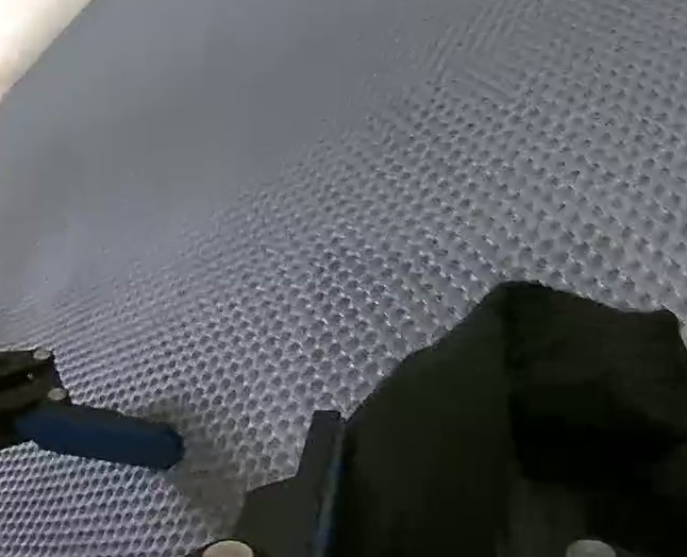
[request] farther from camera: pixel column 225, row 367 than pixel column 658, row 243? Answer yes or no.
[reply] yes
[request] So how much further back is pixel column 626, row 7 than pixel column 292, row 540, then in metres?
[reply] 0.104
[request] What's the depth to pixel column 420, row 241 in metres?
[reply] 0.187
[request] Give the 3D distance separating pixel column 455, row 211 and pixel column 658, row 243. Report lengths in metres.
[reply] 0.060
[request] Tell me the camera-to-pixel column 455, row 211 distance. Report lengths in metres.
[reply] 0.186
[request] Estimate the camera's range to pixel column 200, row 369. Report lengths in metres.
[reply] 0.209
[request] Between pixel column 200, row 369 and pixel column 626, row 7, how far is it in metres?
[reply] 0.186
